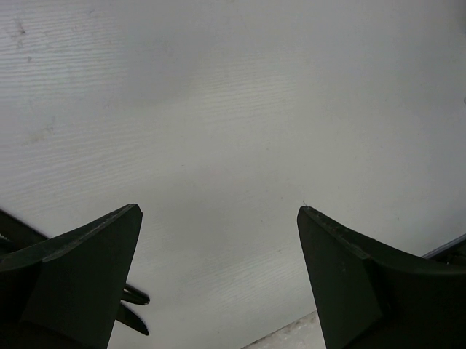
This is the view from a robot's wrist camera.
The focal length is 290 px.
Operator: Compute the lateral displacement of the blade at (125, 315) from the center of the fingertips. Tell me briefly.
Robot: Should be 11.1cm to the left.
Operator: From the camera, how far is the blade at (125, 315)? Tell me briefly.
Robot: About 31.3cm.
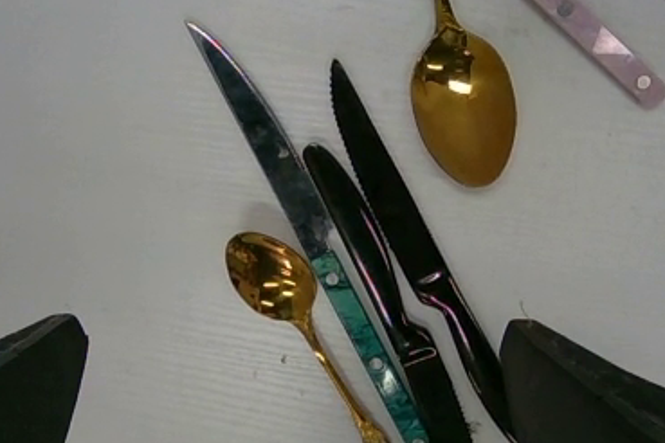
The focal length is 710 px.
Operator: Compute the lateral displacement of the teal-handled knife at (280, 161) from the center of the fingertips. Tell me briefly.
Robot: Should be 1.1cm to the left.
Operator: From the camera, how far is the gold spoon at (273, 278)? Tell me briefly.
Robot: About 31.9cm.
